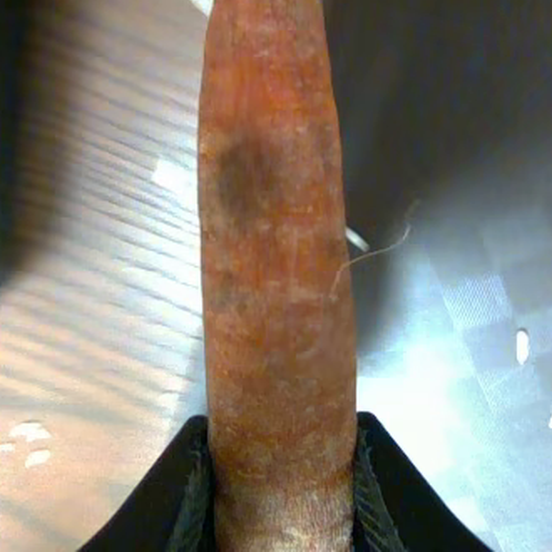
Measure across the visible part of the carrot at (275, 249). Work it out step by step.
True size ≈ 2.0 cm
Edge pixels: (201, 253), (345, 247)
Size in pixels = √((345 - 201)² + (253 - 247)²) = 144 px
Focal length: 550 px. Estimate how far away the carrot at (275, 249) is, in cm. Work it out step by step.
Distance from the camera = focal length · true size / size in pixels = 550 · 2.0 / 144 = 7.6 cm
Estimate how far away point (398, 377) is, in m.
0.13
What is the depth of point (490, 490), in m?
0.14
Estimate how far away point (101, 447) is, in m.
0.16
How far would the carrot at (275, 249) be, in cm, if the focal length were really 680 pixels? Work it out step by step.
Distance from the camera = focal length · true size / size in pixels = 680 · 2.0 / 144 = 9.4 cm
